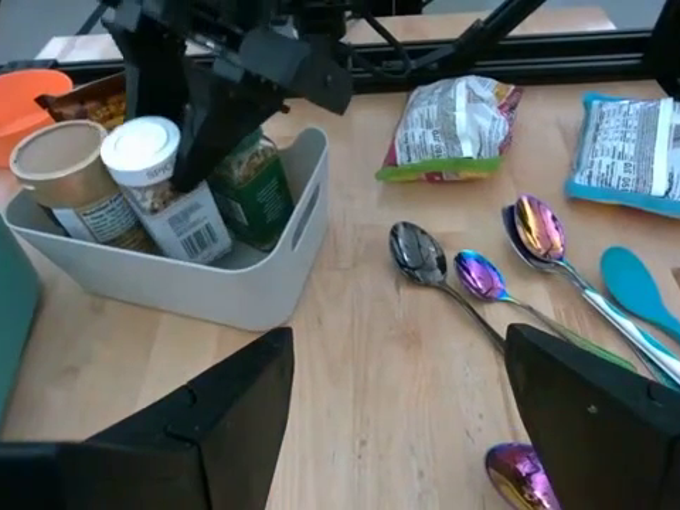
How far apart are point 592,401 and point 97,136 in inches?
12.08

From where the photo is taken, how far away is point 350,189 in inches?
15.97

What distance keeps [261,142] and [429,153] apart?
14.3 centimetres

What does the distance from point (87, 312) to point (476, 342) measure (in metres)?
0.283

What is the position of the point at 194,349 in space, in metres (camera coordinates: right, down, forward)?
(-0.100, 0.065, 0.319)

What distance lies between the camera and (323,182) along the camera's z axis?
0.326 m

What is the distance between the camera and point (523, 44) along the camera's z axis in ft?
1.635

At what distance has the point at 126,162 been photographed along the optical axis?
10.08 inches

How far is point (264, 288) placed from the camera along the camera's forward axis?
0.280 metres

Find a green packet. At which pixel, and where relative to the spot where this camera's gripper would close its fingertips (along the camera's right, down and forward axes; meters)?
[252, 186], offset (-0.073, -0.067, 0.208)

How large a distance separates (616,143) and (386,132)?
0.666 feet

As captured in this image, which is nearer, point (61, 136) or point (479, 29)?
point (61, 136)

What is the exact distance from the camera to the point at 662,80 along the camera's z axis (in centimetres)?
46.8

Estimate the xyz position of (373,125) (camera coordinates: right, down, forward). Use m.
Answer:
(0.034, -0.130, 0.462)

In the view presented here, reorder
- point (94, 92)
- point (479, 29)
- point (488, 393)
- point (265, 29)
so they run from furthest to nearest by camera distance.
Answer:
point (479, 29), point (94, 92), point (488, 393), point (265, 29)

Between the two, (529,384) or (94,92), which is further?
(94,92)

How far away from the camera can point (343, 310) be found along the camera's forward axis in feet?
1.077

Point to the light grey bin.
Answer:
[230, 269]

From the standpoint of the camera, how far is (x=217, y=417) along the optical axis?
65mm
